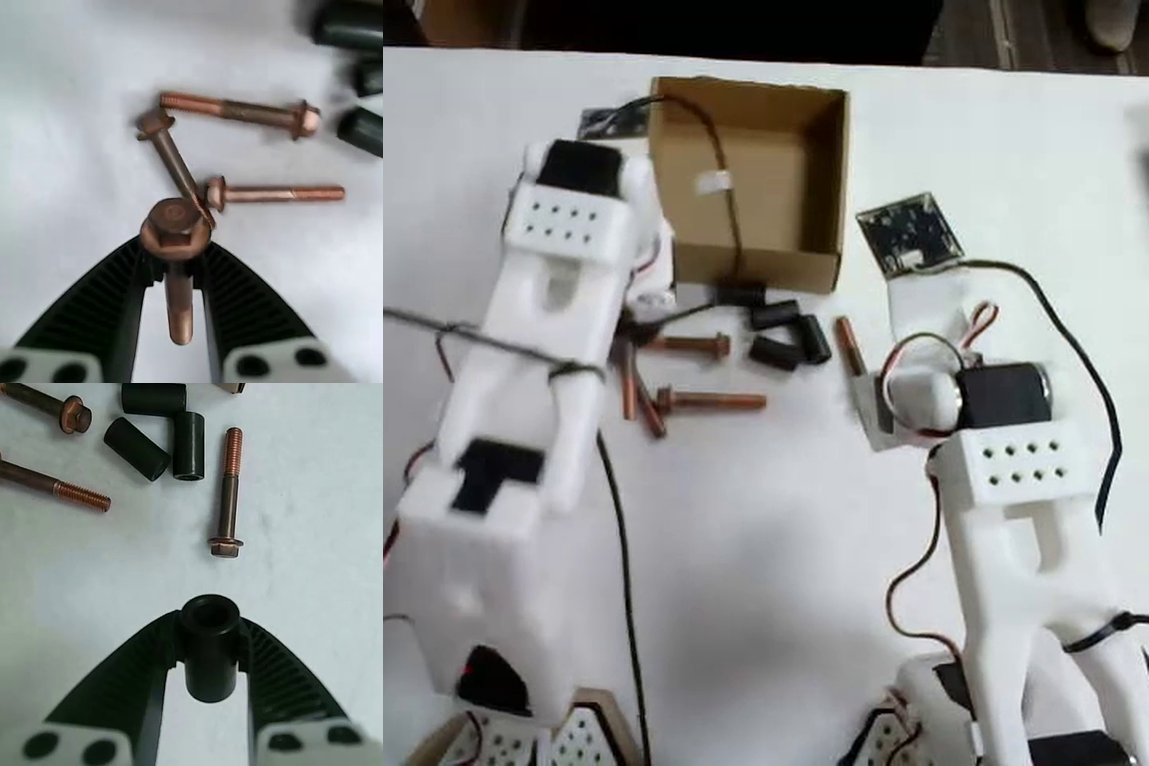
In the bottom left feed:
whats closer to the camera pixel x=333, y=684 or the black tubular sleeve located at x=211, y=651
the black tubular sleeve located at x=211, y=651
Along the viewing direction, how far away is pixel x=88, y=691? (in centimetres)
approx. 9.4cm
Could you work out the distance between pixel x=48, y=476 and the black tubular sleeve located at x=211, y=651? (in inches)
approx. 5.8in
